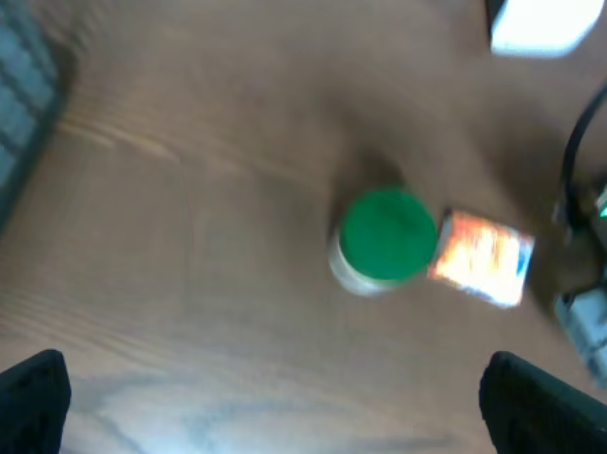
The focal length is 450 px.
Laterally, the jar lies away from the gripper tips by 0.079 m to the right.
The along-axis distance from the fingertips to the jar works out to 0.202 m.
